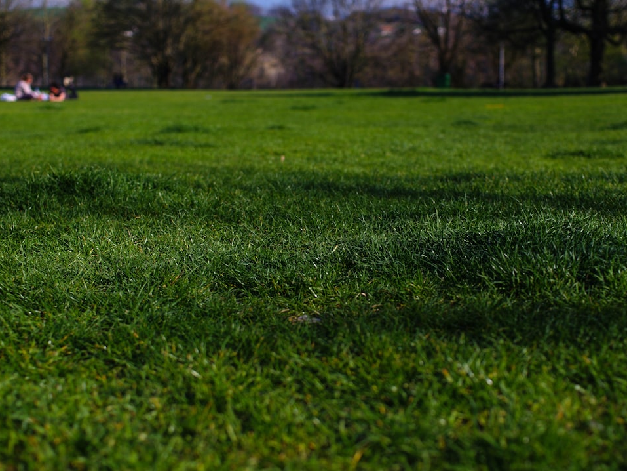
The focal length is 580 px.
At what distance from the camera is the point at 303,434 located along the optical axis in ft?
5.41

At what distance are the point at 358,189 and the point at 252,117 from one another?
36.9 ft

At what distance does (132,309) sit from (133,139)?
696cm

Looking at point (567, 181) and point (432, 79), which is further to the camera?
point (432, 79)

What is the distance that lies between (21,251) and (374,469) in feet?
8.12

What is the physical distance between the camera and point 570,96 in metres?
26.1

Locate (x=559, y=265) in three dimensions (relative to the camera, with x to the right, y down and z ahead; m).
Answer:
(1.09, 0.13, 2.60)

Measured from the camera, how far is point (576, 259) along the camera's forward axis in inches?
103

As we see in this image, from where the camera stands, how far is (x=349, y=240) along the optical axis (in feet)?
10.6

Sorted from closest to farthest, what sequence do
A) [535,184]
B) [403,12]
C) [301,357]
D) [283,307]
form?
[301,357]
[283,307]
[535,184]
[403,12]

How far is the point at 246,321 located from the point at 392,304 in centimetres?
63

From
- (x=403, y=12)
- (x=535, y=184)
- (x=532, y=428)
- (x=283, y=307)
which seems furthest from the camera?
(x=403, y=12)

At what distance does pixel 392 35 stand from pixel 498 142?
6615cm

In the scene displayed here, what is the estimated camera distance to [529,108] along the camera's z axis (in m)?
17.7

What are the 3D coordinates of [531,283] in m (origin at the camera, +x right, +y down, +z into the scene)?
(0.95, 0.21, 2.55)

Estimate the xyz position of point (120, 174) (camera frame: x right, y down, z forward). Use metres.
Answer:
(-1.50, -0.47, 4.49)

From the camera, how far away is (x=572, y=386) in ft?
6.07

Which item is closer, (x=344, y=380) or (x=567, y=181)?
(x=344, y=380)

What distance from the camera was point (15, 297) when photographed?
255 centimetres

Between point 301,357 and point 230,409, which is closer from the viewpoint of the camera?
point 230,409

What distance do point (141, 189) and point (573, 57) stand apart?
7353 centimetres

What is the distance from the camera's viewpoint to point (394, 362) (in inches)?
78.8

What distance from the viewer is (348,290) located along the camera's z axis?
8.65 ft
